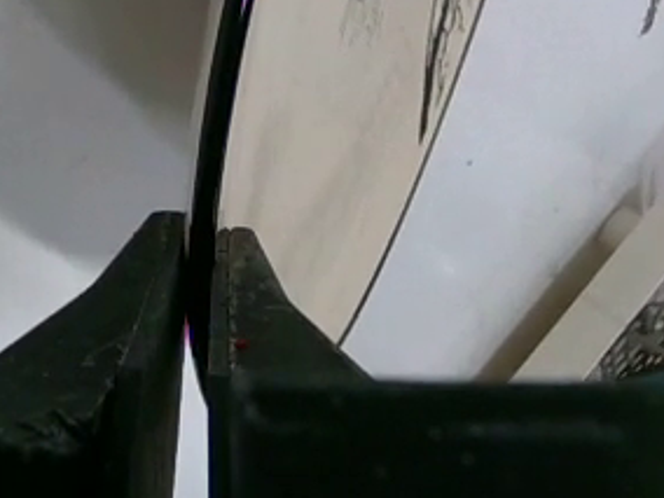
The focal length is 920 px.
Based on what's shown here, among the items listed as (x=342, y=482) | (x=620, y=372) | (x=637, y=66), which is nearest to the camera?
(x=342, y=482)

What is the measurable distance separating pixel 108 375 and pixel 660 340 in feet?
1.940

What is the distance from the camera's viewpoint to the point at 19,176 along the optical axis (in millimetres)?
199

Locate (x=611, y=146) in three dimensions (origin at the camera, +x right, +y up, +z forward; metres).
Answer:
(0.154, 0.058, 0.526)

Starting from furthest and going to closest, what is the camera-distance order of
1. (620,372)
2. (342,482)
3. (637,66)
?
(620,372) > (637,66) > (342,482)

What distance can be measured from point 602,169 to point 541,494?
20.74 inches

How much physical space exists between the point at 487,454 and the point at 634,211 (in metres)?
0.645

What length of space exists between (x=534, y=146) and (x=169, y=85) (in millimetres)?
258

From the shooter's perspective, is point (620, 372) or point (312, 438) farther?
point (620, 372)

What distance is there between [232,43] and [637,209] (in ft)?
1.903

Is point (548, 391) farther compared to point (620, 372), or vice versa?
point (620, 372)

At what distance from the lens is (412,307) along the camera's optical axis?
443 millimetres

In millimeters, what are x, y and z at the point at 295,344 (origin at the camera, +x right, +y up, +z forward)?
(-4, -9, 94)

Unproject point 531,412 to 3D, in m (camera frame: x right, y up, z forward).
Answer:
(0.007, -0.006, 0.035)

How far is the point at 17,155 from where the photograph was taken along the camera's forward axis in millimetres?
194

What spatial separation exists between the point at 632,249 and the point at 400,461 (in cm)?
58.3

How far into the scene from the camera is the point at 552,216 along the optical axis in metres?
0.520

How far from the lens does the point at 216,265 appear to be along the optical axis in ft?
0.398

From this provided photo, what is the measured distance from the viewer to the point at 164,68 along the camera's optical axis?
0.693ft

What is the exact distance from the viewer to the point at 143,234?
0.432ft

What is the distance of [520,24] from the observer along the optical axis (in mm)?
352

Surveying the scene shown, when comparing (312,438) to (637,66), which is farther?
(637,66)

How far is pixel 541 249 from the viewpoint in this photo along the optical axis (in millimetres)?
541
